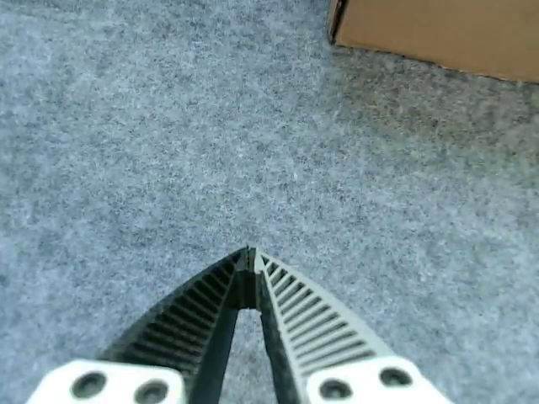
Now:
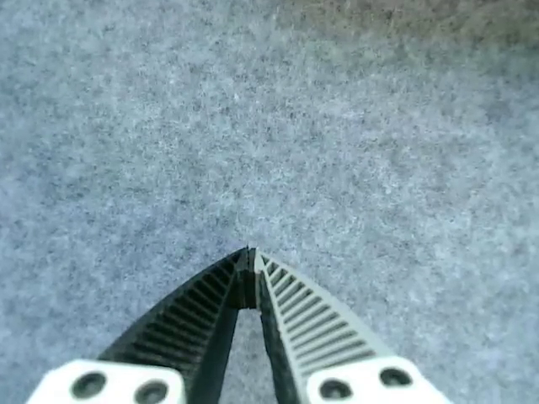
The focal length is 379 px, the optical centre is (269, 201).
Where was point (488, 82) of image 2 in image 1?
[519, 191]
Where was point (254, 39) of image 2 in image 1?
[316, 128]
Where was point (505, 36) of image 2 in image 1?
[535, 154]
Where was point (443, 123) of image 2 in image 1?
[477, 223]
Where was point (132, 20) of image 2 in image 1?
[213, 99]
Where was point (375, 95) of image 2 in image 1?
[417, 190]
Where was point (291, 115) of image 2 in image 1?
[341, 198]
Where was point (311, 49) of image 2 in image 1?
[364, 143]
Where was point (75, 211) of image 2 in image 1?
[135, 259]
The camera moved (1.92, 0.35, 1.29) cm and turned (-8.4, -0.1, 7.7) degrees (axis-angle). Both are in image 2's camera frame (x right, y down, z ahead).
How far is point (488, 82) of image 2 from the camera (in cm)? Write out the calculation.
Same point in image 1: (519, 191)
Lens distortion: small
Without the rotation = (519, 191) rotated by (8.4, 0.1, -7.7) degrees = (518, 100)
Shift in x = 518 - 488 = 30 px
Pixels from centre = 518 - 269 = 249 px
Depth = (focal length * move right - pixels from centre * move ahead) / shift = (379 * 1.92 - 249 * 1.29) / 30 = (727.68 - 321.21) / 30 = 406.47 / 30 = 13.5 cm
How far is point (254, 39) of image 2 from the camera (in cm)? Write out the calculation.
Same point in image 1: (316, 128)
Lens distortion: small
Without the rotation = (316, 128) rotated by (8.4, 0.1, -7.7) degrees = (304, 62)
Shift in x = 304 - 254 = 50 px
Pixels from centre = 304 - 269 = 35 px
Depth = (focal length * move right - pixels from centre * move ahead) / shift = (379 * 1.92 - 35 * 1.29) / 50 = (727.68 - 45.15) / 50 = 682.53 / 50 = 13.7 cm
